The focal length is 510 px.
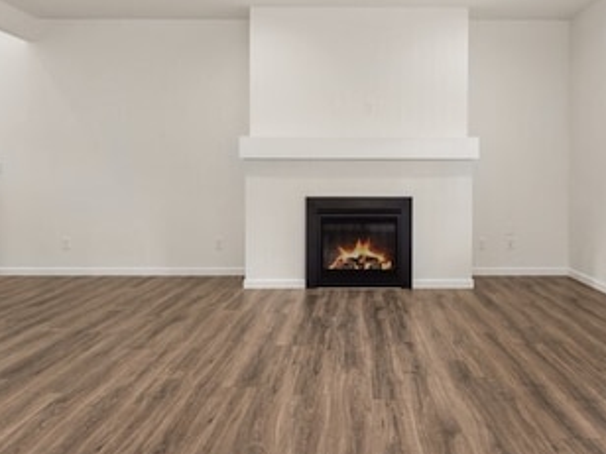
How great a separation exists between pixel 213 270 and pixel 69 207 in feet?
5.57

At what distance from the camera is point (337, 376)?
2746mm

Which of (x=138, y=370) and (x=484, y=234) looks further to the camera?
(x=484, y=234)

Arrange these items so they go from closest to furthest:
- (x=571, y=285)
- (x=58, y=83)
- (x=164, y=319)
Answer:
1. (x=164, y=319)
2. (x=571, y=285)
3. (x=58, y=83)

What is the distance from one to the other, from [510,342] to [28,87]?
544 centimetres

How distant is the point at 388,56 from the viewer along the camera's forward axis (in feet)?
15.9

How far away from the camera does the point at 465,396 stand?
2444 mm

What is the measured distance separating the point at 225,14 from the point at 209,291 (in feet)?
9.28

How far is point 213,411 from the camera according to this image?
2401mm

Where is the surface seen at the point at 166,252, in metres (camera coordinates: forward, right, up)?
(5.79, -1.44, -0.24)

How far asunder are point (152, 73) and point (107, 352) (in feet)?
11.1

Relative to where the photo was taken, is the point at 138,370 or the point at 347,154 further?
the point at 347,154

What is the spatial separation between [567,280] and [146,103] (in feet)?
15.8

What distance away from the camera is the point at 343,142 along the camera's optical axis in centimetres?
484

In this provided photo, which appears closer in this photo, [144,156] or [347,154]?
[347,154]

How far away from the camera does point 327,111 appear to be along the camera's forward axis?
4977 mm

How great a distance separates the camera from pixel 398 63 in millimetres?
4854

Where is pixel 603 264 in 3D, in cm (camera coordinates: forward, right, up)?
(452, 280, -34)

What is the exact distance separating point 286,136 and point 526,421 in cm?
346

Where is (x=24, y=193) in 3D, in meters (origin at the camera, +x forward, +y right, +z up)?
(5.87, -2.96, 0.40)

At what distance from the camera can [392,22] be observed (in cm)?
481

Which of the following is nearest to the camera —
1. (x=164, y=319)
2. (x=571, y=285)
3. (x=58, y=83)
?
(x=164, y=319)

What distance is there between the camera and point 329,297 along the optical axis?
460cm
